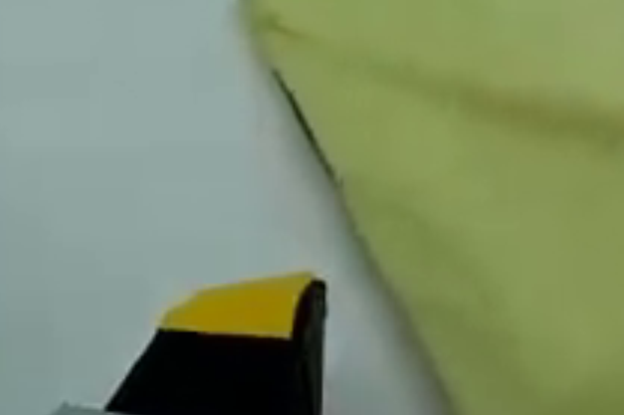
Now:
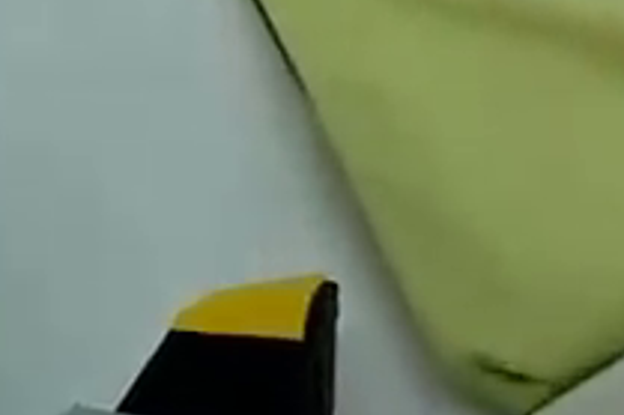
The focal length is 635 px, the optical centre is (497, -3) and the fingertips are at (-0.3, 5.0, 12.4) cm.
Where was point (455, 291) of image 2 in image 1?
[505, 413]
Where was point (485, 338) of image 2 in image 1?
out of view
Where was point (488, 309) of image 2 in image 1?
out of view
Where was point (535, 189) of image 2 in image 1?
[580, 304]
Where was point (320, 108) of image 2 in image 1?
[362, 222]
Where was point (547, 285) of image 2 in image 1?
[592, 402]
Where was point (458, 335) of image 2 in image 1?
out of view
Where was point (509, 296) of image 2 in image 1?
out of view
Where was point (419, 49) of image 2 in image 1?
[461, 155]
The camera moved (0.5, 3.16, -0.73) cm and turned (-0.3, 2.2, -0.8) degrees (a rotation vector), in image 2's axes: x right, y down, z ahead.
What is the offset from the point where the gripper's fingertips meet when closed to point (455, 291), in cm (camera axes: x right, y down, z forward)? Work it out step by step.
Match in image 1: (505, 413)
Lens distortion: too large to triangulate
Estimated depth ≈ 14.5 cm
Right of the camera ≈ -1.0 cm
Down from the camera ≈ 7.3 cm
From the fingertips = (right, down, depth) − fingertips = (-1.0, 7.3, 14.5) − (-0.3, 5.0, 12.4) = (-0.7, 2.3, 2.1) cm
Between the fingers? no
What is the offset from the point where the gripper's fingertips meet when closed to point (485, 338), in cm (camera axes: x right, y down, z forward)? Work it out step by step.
Match in image 1: out of view, so can't triangulate
Estimated depth ≈ 13.6 cm
Right of the camera ≈ -0.3 cm
Down from the camera ≈ 8.2 cm
From the fingertips = (right, down, depth) − fingertips = (-0.3, 8.2, 13.6) − (-0.3, 5.0, 12.4) = (0.0, 3.2, 1.2) cm
Between the fingers? no
